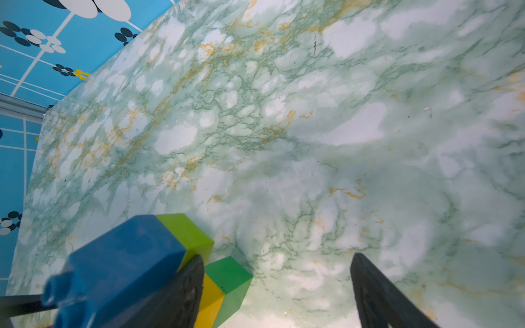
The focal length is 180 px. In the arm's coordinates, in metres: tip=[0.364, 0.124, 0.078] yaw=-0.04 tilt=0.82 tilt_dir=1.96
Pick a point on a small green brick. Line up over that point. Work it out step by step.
Small green brick: at (230, 284)
Where the gripper would land: (305, 245)
Offset right in the picture ≈ -0.054 m
Offset up in the picture ≈ -0.027 m
Picture right, in the arm's axes = (cos(yaw), sin(yaw)) = (cos(-0.04), sin(-0.04)) = (0.999, -0.040)
Picture up, in the arm's axes = (-sin(yaw), cos(yaw)) = (0.040, 0.999)
Move = offset right * picture right + offset up * picture up = -0.054 * (0.999, -0.040) + (-0.027) * (0.040, 0.999) = (-0.055, -0.025) m
Goal = tip + move = (0.364, 0.124) + (-0.055, -0.025) = (0.309, 0.099) m
Length of the move = sqrt((-0.055)^2 + (-0.025)^2) = 0.060 m
Lined up to begin with (within 0.02 m)? 0.060 >= 0.02, so no
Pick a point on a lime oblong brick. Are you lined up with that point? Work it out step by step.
Lime oblong brick: at (197, 244)
Where the gripper would land: (305, 245)
Offset right in the picture ≈ -0.029 m
Offset up in the picture ≈ 0.010 m
Picture right, in the arm's axes = (cos(yaw), sin(yaw)) = (cos(-0.04), sin(-0.04)) = (0.999, -0.040)
Picture up, in the arm's axes = (-sin(yaw), cos(yaw)) = (0.040, 0.999)
Move = offset right * picture right + offset up * picture up = -0.029 * (0.999, -0.040) + 0.010 * (0.040, 0.999) = (-0.029, 0.011) m
Goal = tip + move = (0.364, 0.124) + (-0.029, 0.011) = (0.335, 0.135) m
Length of the move = sqrt((-0.029)^2 + 0.011^2) = 0.031 m
Lined up (within 0.02 m)? 0.031 >= 0.02, so no
